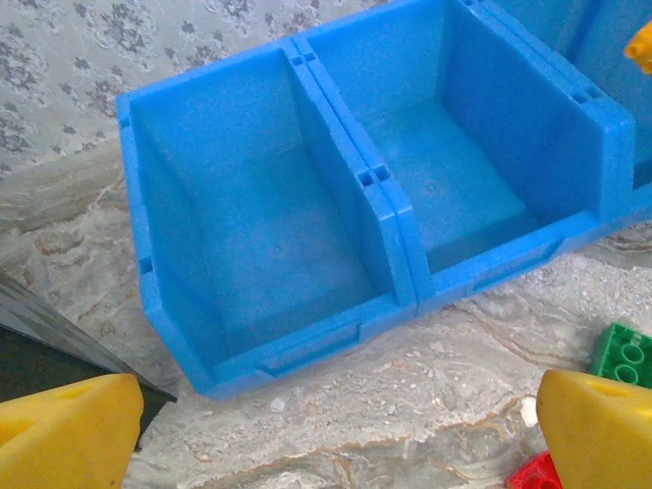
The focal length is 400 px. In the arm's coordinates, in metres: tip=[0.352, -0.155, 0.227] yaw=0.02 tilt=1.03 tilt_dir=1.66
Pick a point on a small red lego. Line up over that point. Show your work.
Small red lego: at (537, 474)
Going straight down, the gripper lands at: (371, 467)
Offset right in the picture ~ 0.101 m
Offset up in the picture ~ -0.005 m
Picture right, in the arm's axes = (cos(yaw), sin(yaw)) = (cos(0.02), sin(0.02)) = (1.000, 0.020)
Picture up, in the arm's axes = (-sin(yaw), cos(yaw)) = (-0.020, 1.000)
Move = offset right * picture right + offset up * picture up = 0.101 * (1.000, 0.020) + (-0.005) * (-0.020, 1.000) = (0.101, -0.003) m
Goal = tip + move = (0.352, -0.155) + (0.101, -0.003) = (0.453, -0.158) m
Length of the move = sqrt(0.101**2 + (-0.003)**2) = 0.101 m
Lined up already (within 0.02 m)? 0.101 >= 0.02, so no
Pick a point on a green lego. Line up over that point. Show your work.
Green lego: at (623, 350)
Going straight down, the gripper lands at: (371, 467)
Offset right in the picture ~ 0.174 m
Offset up in the picture ~ 0.067 m
Picture right, in the arm's axes = (cos(yaw), sin(yaw)) = (cos(0.02), sin(0.02)) = (1.000, 0.020)
Picture up, in the arm's axes = (-sin(yaw), cos(yaw)) = (-0.020, 1.000)
Move = offset right * picture right + offset up * picture up = 0.174 * (1.000, 0.020) + 0.067 * (-0.020, 1.000) = (0.173, 0.070) m
Goal = tip + move = (0.352, -0.155) + (0.173, 0.070) = (0.525, -0.085) m
Length of the move = sqrt(0.173**2 + 0.070**2) = 0.187 m
Lined up already (within 0.02 m)? 0.187 >= 0.02, so no
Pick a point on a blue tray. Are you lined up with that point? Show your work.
Blue tray: at (347, 177)
Going straight down, the gripper lands at: (371, 467)
Offset right in the picture ~ -0.004 m
Offset up in the picture ~ 0.162 m
Picture right, in the arm's axes = (cos(yaw), sin(yaw)) = (cos(0.02), sin(0.02)) = (1.000, 0.020)
Picture up, in the arm's axes = (-sin(yaw), cos(yaw)) = (-0.020, 1.000)
Move = offset right * picture right + offset up * picture up = -0.004 * (1.000, 0.020) + 0.162 * (-0.020, 1.000) = (-0.007, 0.162) m
Goal = tip + move = (0.352, -0.155) + (-0.007, 0.162) = (0.345, 0.007) m
Length of the move = sqrt((-0.007)**2 + 0.162**2) = 0.162 m
Lined up (within 0.02 m)? 0.162 >= 0.02, so no
